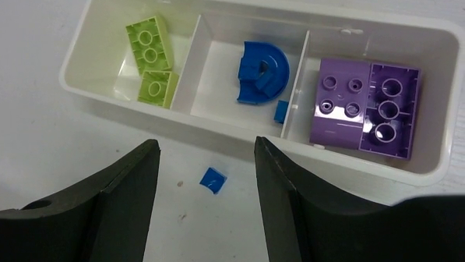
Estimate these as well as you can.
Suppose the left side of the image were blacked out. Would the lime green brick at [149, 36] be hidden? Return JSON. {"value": "yes"}
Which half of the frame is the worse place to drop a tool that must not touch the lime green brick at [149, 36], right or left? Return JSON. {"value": "left"}
